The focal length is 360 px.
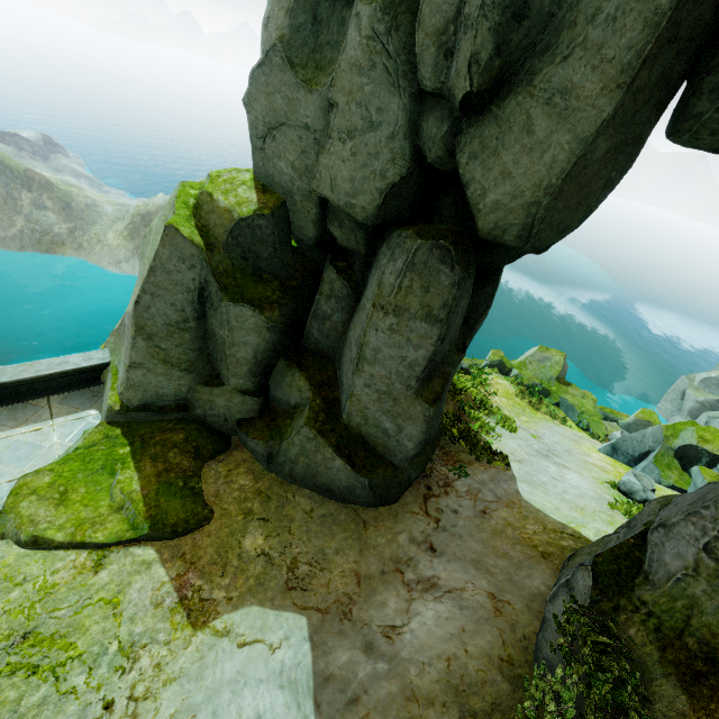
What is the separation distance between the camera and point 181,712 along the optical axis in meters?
5.95

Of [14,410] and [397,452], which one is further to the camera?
[14,410]

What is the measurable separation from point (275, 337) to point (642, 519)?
8338 millimetres

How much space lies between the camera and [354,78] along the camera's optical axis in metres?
6.39

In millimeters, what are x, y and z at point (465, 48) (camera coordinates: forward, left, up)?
(5047, -1490, 4361)

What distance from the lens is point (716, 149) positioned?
494 centimetres

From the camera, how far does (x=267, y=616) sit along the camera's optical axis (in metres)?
7.24

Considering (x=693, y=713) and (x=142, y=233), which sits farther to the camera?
(x=142, y=233)

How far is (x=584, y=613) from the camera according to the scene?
179 inches

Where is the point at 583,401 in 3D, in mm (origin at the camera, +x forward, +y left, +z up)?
(22688, -14144, -2659)

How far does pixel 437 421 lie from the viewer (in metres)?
9.56

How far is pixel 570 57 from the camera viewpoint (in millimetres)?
4730

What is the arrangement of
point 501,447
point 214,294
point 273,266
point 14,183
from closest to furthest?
point 214,294
point 273,266
point 501,447
point 14,183

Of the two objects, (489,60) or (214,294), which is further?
(214,294)

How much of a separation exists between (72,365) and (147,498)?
5.42 m

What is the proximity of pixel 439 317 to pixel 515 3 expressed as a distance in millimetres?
4824

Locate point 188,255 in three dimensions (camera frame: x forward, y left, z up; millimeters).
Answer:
(8367, 3987, 2419)

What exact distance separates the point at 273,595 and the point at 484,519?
532cm

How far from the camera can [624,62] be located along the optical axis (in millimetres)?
4523

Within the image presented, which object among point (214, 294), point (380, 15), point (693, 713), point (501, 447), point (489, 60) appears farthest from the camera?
point (501, 447)

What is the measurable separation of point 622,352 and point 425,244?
7777 cm

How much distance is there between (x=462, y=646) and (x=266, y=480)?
5684 millimetres

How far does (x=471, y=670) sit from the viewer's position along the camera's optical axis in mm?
5730
